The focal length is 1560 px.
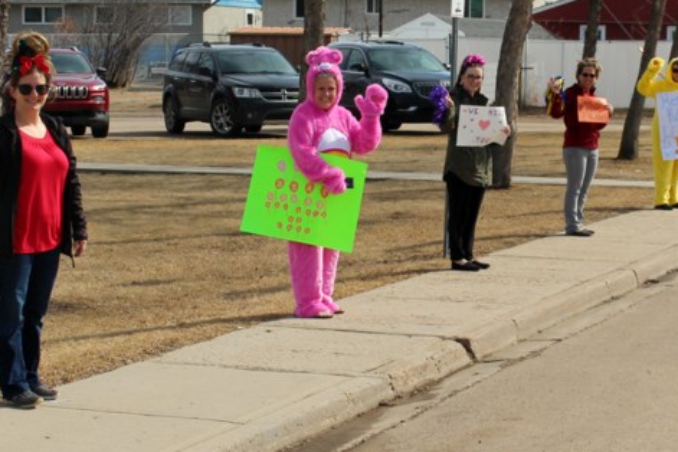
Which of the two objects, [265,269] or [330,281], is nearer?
[330,281]

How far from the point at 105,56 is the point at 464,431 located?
53.0 m

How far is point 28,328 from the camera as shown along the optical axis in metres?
8.44

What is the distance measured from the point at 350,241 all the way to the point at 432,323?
2.70 feet

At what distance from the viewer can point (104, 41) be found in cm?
6003

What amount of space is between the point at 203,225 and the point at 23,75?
816 cm

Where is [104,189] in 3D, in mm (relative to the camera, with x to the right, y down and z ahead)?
(-2992, -473, 20209)

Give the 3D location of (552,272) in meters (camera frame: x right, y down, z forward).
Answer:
(1.79, 0.40, 13.09)

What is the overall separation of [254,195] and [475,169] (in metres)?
2.72

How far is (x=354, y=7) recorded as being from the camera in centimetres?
7557

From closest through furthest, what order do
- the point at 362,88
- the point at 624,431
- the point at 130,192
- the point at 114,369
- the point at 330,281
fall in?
the point at 624,431, the point at 114,369, the point at 330,281, the point at 130,192, the point at 362,88

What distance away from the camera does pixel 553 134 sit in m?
32.5

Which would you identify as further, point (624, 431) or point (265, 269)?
point (265, 269)

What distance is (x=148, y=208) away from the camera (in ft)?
59.4

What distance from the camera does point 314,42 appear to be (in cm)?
1720

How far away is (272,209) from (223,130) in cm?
2007

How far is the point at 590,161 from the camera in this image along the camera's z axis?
15.4 metres

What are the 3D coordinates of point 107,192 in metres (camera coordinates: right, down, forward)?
(-2.90, -0.43, 19.86)

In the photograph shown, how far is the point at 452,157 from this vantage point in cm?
1295

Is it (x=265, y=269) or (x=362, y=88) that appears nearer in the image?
(x=265, y=269)

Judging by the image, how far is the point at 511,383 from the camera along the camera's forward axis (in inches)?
364

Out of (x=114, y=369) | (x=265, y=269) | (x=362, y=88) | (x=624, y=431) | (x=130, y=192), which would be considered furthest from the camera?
(x=362, y=88)

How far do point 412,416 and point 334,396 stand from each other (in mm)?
436
